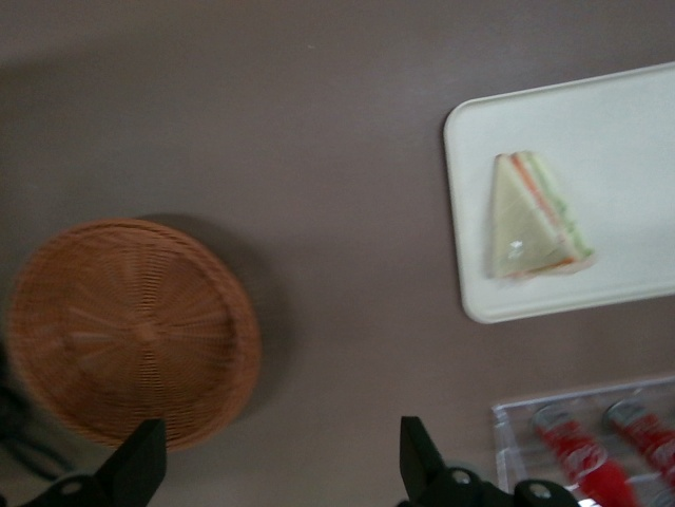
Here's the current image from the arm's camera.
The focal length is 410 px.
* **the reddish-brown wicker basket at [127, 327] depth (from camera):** 20.3 in
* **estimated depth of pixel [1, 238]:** 20.0 in
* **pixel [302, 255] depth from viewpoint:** 20.0 in
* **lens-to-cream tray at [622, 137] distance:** 18.7 in
